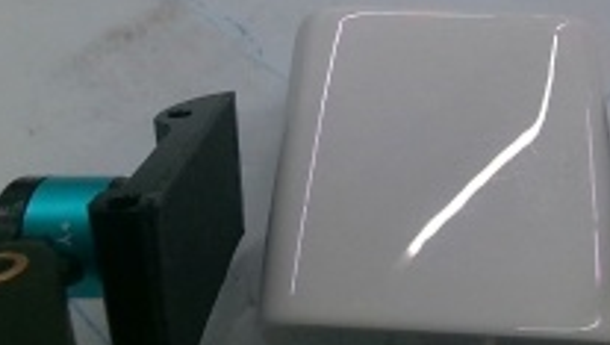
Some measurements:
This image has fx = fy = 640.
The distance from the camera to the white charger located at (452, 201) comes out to 8 centimeters.
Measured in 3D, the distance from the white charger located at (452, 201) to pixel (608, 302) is 2 centimeters.
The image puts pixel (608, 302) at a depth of 7 centimeters.
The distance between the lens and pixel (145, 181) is 7 centimeters.
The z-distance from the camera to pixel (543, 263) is 7 centimeters.
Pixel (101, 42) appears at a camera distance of 13 centimeters.
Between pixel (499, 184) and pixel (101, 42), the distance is 9 centimeters.
